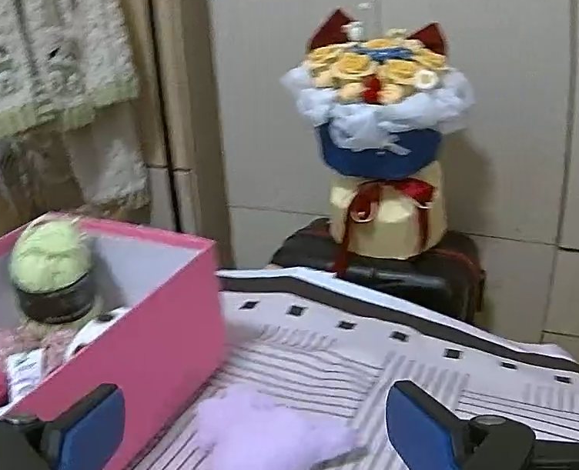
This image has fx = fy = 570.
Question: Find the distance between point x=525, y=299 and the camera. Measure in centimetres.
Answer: Point x=525, y=299 sits about 106.9 centimetres away.

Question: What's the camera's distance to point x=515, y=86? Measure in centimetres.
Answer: 92.6 centimetres.

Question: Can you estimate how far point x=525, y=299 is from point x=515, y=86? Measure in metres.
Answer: Roughly 0.417 metres.

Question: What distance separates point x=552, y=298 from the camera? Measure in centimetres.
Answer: 104.3 centimetres or so.

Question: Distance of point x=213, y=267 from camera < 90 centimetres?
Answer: Yes.

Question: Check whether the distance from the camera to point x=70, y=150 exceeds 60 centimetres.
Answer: Yes.

